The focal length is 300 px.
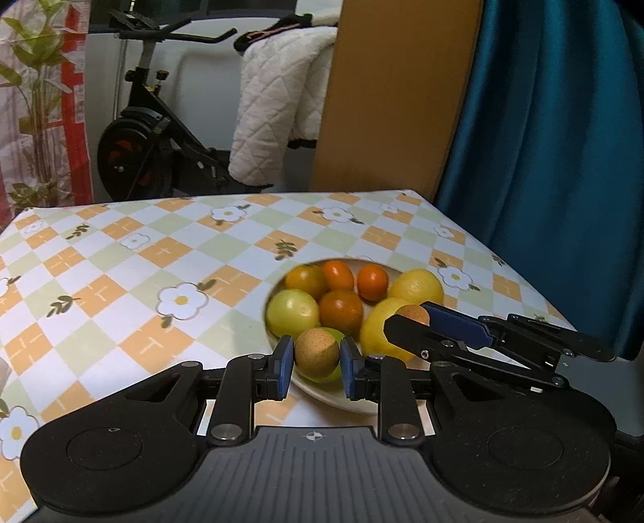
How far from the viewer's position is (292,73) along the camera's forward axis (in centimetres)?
67.9

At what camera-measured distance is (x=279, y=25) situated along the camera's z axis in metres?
0.749

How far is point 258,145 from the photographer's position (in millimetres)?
790

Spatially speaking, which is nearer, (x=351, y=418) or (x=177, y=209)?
(x=351, y=418)

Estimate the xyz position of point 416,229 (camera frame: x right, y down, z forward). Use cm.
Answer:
(17.9, -7.7, 51.1)

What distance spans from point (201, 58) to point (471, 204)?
1273mm

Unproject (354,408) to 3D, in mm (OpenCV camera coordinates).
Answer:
(30, 104, 214)

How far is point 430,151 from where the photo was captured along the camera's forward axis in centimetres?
64.0

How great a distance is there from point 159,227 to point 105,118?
1.312m

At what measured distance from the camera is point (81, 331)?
0.764ft

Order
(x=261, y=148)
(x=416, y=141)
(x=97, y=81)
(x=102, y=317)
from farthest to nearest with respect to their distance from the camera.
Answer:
(x=97, y=81)
(x=261, y=148)
(x=416, y=141)
(x=102, y=317)

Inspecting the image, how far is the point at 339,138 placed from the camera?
0.657 meters

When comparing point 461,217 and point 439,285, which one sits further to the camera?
point 461,217

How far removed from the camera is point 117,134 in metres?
0.988

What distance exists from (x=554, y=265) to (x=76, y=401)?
27.57 inches

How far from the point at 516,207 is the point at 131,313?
682 mm

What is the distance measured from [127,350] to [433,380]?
0.259 metres

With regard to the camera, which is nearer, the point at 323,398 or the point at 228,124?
the point at 323,398

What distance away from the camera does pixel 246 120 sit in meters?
0.771

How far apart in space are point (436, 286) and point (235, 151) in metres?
0.746

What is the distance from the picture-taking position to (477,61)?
0.479 meters

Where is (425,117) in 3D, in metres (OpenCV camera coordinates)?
(0.253, -0.356, 0.591)

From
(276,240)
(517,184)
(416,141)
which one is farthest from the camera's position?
(416,141)
